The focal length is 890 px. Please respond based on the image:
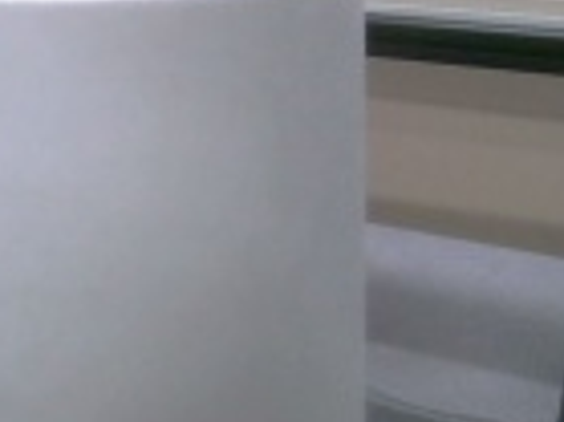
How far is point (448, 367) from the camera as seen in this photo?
183.8 cm

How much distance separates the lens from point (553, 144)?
4.854 feet

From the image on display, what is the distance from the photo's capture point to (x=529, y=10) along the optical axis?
136.1cm

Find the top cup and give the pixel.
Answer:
(87,257)

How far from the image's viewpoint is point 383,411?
5.530 ft

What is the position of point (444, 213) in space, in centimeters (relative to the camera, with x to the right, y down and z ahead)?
(26.0, 0.5, 156.1)

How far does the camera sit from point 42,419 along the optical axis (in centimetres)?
8.5

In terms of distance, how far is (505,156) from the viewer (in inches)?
59.17

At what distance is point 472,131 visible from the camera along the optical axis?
149.9cm

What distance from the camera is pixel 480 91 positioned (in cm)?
147.2

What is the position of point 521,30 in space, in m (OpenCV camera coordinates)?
(0.228, -0.178, 0.945)
